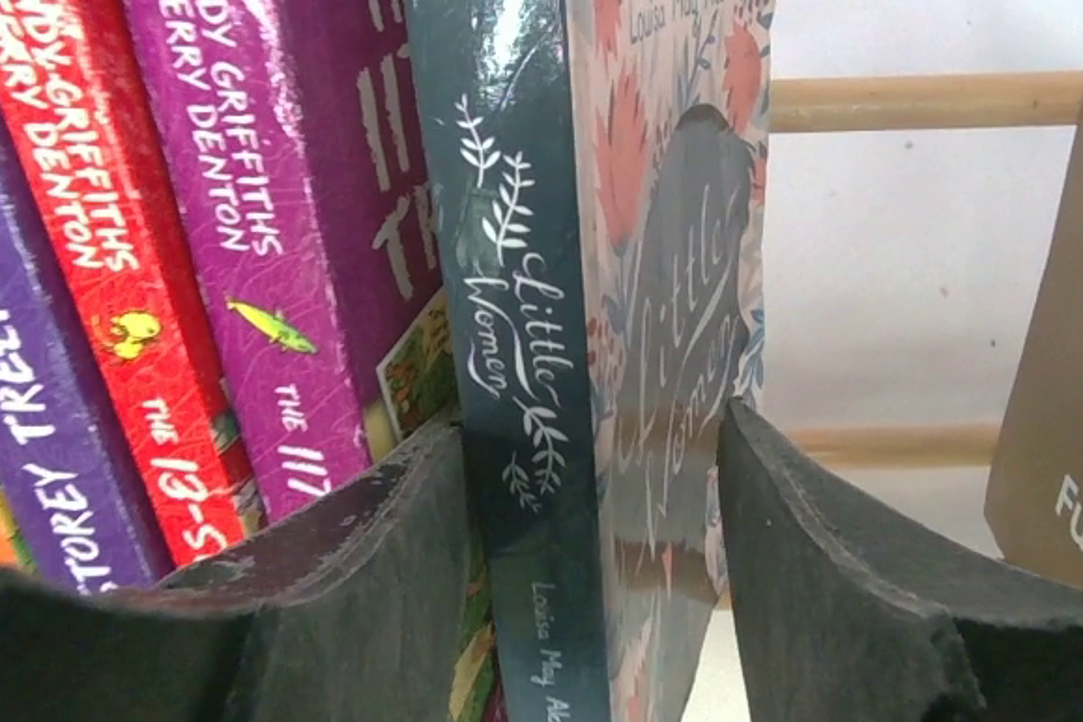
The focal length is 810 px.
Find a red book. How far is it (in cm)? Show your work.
Pixel: (86, 195)
Endpoints: (52, 242), (173, 197)
Size in the image = √((173 − 52)² + (242 − 197)²) = 129 px
True size ≈ 1.7 cm
Distance = focal length × true size ÷ size in the image = 810 × 1.7 ÷ 129 = 10.7 cm
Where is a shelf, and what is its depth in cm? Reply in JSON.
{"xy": [930, 101], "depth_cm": 21.9}
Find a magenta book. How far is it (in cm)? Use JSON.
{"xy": [285, 158], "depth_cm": 9.8}
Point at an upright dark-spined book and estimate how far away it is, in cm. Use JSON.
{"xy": [504, 253], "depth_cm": 10.6}
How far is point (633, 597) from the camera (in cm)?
14.0
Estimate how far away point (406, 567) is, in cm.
9.3
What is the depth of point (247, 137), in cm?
9.8
